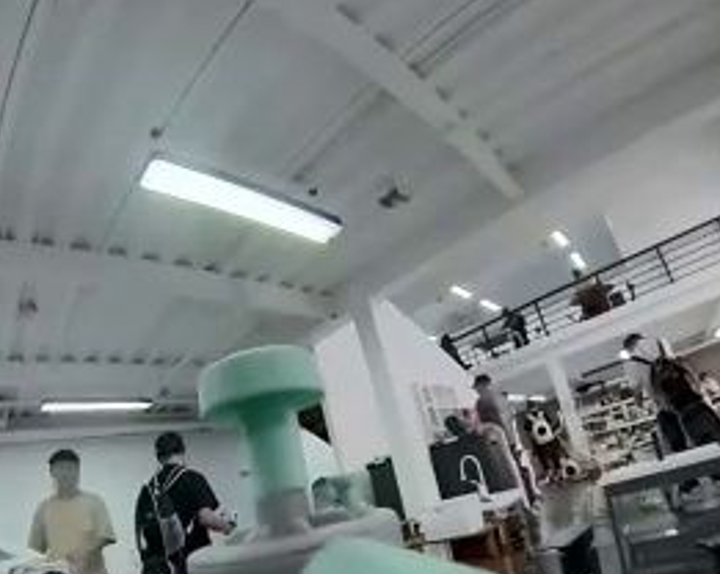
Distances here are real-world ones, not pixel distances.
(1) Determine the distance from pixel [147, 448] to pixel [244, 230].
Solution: They're about 11.5 feet apart.
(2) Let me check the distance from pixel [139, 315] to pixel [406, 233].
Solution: Looks like 7.6 feet.
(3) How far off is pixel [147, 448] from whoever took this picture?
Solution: Maybe 15.1 feet.
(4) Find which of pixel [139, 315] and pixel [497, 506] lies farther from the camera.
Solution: The more distant is pixel [139, 315].
